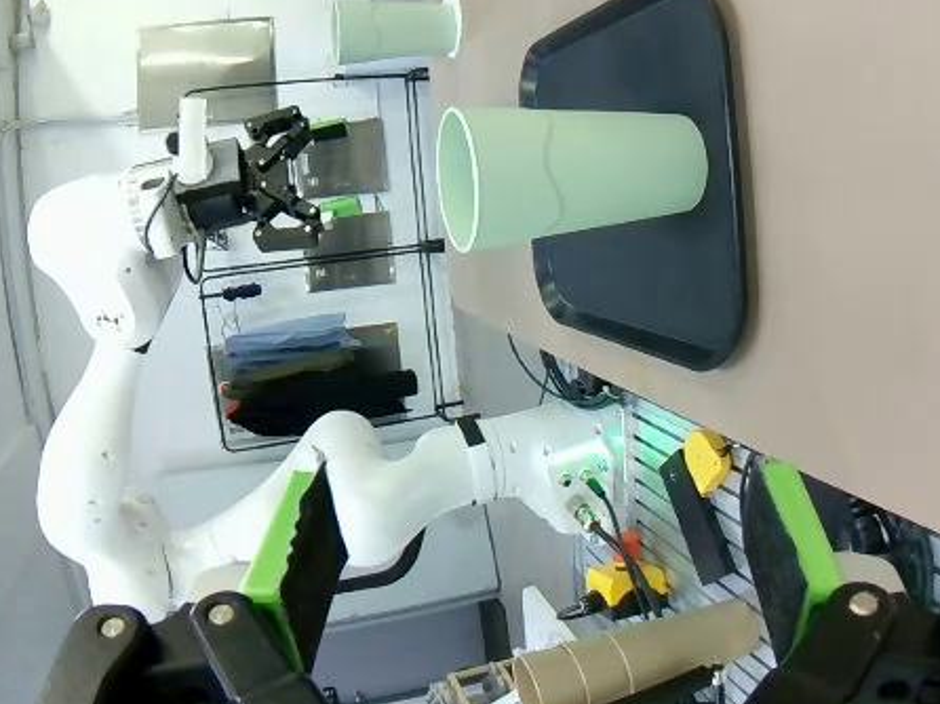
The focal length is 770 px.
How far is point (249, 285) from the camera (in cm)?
399.7
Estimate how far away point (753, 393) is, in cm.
46.4
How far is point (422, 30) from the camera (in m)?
0.950
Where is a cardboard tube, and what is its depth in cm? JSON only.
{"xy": [641, 654], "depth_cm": 66.8}
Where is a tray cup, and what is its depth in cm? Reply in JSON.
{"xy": [565, 180], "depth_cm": 43.7}
